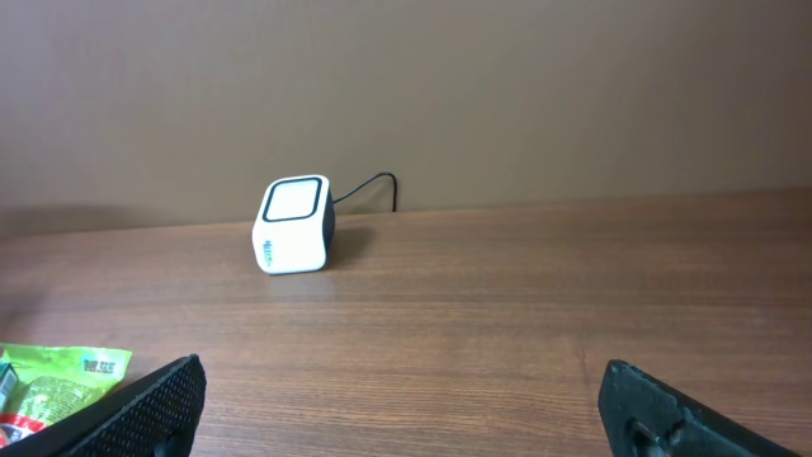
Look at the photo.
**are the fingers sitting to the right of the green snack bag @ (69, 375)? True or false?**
True.

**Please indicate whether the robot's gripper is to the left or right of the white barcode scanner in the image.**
Right.

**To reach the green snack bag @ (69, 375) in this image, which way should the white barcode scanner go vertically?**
Down.

